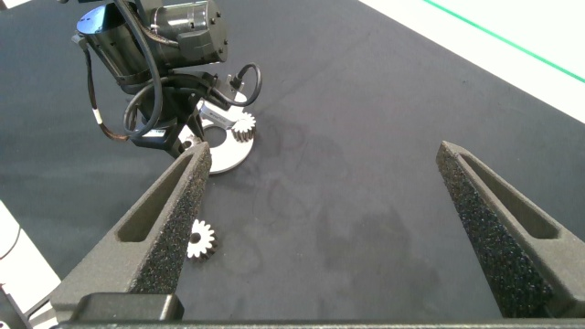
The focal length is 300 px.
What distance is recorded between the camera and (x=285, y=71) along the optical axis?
0.598m

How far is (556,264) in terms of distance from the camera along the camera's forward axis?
0.069 metres

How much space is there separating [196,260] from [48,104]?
0.407m

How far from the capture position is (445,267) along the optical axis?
0.423 metres

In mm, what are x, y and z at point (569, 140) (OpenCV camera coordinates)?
(508, -46, 549)

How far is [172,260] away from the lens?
0.086 m

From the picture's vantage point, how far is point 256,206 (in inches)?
17.83

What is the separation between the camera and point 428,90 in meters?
0.593

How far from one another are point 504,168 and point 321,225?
0.340m

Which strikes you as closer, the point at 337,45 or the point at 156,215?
the point at 156,215

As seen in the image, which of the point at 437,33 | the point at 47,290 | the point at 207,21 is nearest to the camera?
the point at 207,21

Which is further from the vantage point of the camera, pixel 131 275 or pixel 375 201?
pixel 375 201

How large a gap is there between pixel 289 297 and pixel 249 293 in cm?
5.4

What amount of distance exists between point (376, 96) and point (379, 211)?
239 mm

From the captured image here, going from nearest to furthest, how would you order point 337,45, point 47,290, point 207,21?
point 207,21, point 47,290, point 337,45

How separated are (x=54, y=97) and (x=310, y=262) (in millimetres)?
543

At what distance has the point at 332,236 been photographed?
0.437m

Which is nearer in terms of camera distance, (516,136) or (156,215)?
(156,215)

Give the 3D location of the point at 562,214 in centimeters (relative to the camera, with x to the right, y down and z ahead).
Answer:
(42.8, 8.0, 47.4)

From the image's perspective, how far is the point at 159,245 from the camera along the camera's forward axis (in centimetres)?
7.8

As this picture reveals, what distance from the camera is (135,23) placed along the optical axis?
0.273 meters

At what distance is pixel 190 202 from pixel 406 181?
44.5cm

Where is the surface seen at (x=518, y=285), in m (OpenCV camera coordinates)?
(0.058, 0.032, 0.077)
